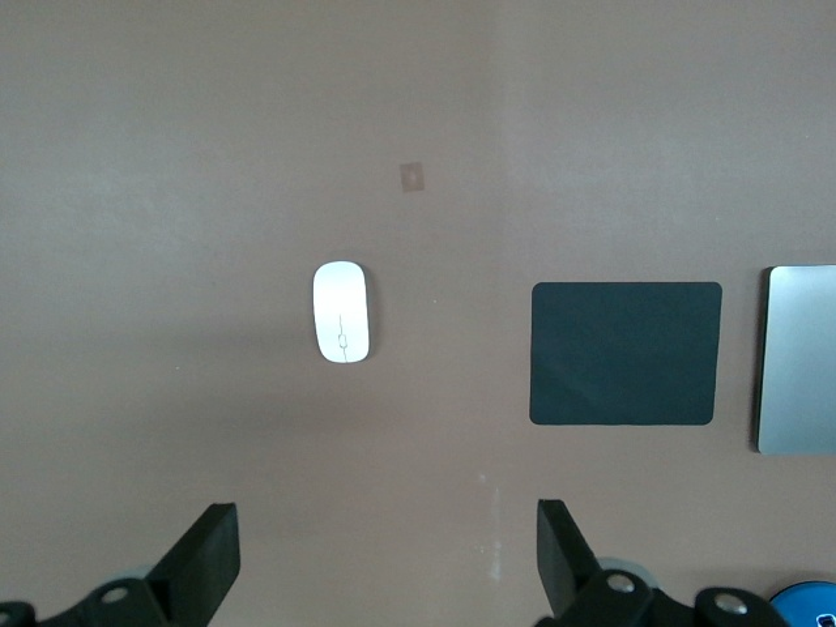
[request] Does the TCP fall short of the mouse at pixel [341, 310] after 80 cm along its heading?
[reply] No.
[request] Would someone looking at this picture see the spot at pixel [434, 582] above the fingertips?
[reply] No.
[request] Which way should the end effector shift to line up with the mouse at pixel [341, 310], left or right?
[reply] Left.
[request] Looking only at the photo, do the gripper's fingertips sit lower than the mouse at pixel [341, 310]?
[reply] Yes.
